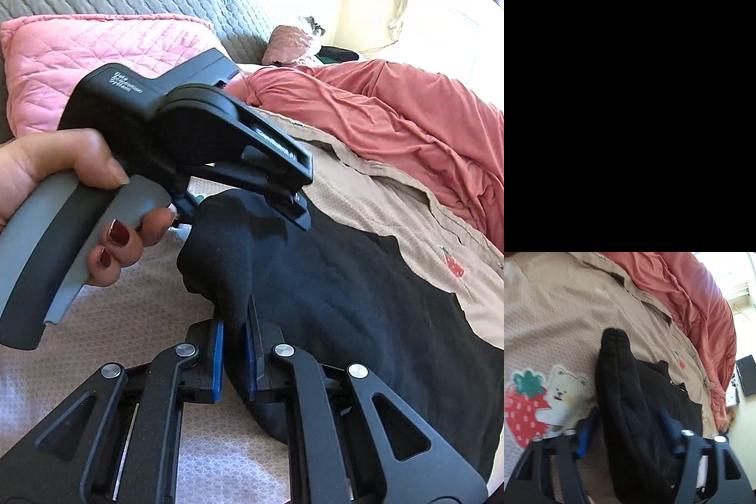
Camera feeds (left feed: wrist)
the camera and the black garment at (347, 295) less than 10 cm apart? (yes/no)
No
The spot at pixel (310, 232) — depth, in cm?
About 22.0 cm
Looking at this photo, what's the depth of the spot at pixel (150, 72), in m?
About 0.413 m
